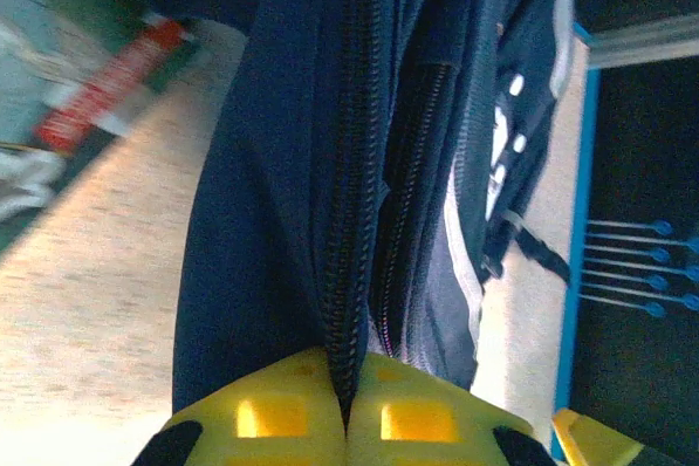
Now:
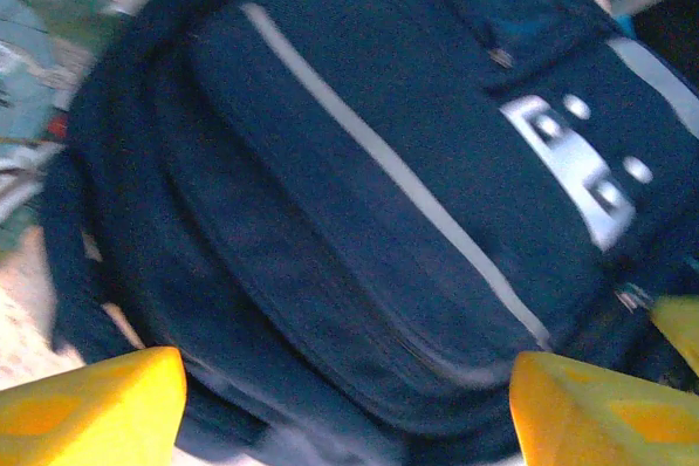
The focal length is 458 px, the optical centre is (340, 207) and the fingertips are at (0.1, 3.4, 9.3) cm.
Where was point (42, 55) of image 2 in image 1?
[37, 36]
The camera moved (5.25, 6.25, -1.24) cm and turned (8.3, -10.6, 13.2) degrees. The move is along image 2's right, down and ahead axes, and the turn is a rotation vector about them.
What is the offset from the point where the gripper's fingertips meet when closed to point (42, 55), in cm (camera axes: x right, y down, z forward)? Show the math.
In image 1: (37, 36)
Lens distortion: small
With the camera's turn undone = (37, 36) rotated by (-8.3, 10.6, -13.2) degrees = (134, 175)
Parallax in y = 175 - 55 = 120 px
Pixels from centre = 175 - 207 = -32 px
Depth = (focal length * move down - pixels from centre * move ahead) / parallax = (458 * 6.25 - (-32) * (-1.24)) / 120 = (2862.5 - 39.68) / 120 = 2822.82 / 120 = 23.5 cm
Right of the camera ~ -15.5 cm
Down from the camera ~ -7.9 cm
Offset = (right, down, depth) - fingertips = (-15.5, -7.9, 23.5) - (0.1, 3.4, 9.3) = (-15.6, -11.3, 14.2) cm
Between the fingers? no
